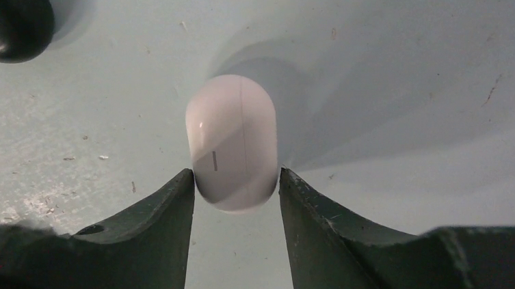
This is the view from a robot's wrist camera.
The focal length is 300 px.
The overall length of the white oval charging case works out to 64 mm.
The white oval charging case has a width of 39 mm.
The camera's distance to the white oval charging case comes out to 122 mm.
